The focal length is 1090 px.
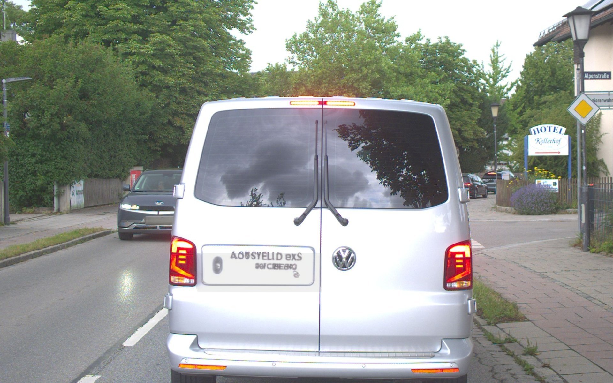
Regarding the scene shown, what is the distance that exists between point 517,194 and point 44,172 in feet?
51.6

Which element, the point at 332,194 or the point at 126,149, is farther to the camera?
the point at 126,149

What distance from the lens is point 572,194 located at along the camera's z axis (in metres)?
34.0

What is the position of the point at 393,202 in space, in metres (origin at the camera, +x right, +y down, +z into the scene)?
(0.50, 0.08, 6.16)

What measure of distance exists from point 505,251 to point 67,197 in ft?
63.3

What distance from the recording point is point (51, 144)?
35.1m

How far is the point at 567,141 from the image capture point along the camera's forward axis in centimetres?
3562

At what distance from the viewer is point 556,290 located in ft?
43.4

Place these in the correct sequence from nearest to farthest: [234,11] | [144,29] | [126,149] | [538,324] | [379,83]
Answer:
[538,324], [126,149], [144,29], [234,11], [379,83]

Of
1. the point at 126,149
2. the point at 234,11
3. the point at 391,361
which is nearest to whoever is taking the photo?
the point at 391,361

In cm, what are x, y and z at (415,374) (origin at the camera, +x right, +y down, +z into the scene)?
(61, 103, 606)

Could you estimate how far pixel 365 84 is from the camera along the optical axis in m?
79.4

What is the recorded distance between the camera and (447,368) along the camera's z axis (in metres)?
6.08

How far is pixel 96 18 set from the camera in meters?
47.7

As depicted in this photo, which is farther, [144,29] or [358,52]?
[358,52]

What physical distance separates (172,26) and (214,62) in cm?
244

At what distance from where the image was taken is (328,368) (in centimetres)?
603

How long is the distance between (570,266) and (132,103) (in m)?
26.3

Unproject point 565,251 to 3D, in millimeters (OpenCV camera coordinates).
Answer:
(4635, 1127, 19420)

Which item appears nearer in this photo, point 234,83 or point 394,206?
point 394,206

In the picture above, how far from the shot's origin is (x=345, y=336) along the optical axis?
20.0 ft

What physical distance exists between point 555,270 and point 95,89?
22.6m

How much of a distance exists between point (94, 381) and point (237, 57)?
1757 inches
